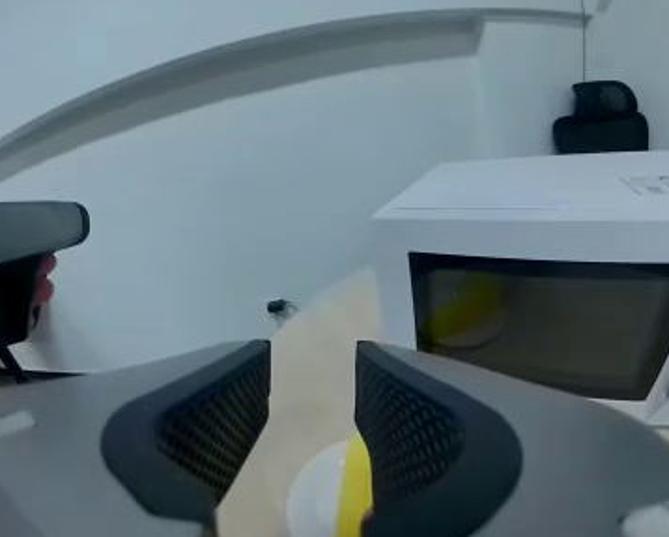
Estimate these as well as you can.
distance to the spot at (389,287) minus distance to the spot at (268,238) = -83cm
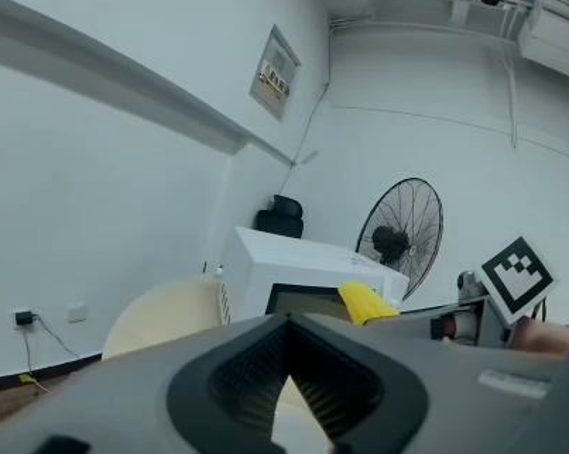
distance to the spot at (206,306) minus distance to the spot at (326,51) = -110cm
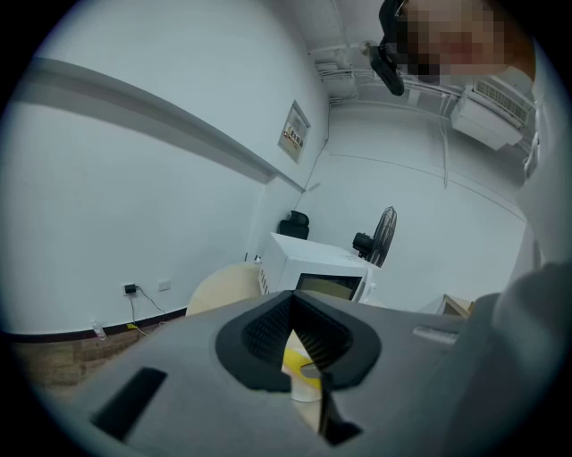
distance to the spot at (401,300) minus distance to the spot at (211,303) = 87cm
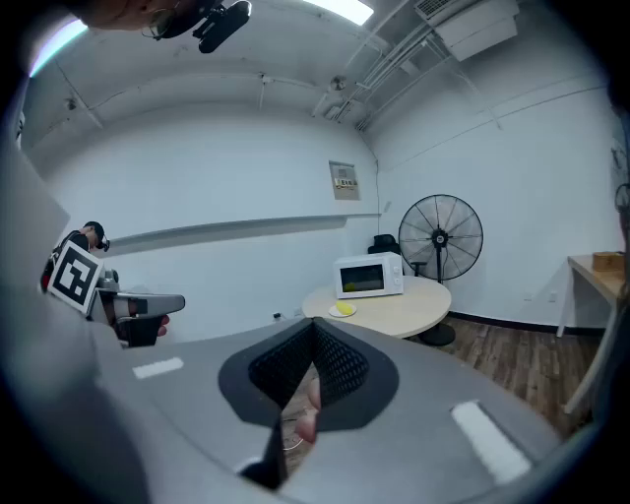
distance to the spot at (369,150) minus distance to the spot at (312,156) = 45cm
